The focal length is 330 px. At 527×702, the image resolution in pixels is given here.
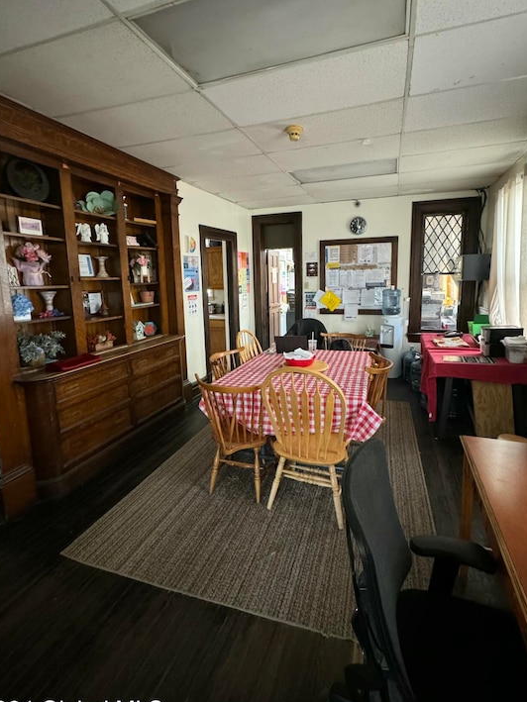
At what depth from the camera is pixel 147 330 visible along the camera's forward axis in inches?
137

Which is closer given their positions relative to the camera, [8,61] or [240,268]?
[8,61]

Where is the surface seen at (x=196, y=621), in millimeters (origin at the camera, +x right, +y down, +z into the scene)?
(-279, 1139, 1532)

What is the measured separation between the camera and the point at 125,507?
7.41 ft

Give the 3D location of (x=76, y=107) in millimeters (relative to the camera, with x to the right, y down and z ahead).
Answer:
(-1153, -1518, 2008)

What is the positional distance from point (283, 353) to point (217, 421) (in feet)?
3.37

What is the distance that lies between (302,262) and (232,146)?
8.23 ft

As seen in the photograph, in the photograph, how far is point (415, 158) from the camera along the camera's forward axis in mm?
2879

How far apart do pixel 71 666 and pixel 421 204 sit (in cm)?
507

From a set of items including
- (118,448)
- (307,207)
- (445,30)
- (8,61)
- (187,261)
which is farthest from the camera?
(307,207)

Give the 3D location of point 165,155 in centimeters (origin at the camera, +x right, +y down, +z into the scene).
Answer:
(-85, -172, 283)

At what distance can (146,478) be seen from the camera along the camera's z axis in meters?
2.57

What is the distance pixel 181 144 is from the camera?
8.36ft

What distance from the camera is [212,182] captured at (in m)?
3.63

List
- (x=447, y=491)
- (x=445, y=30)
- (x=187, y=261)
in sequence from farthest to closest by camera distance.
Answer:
1. (x=187, y=261)
2. (x=447, y=491)
3. (x=445, y=30)

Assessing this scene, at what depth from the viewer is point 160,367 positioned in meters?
3.38

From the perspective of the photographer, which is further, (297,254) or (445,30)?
(297,254)

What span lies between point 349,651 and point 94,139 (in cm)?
344

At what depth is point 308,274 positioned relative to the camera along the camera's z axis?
4938 mm

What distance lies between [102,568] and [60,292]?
1.91 meters

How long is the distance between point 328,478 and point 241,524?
58cm

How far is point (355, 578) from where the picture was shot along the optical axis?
810 mm
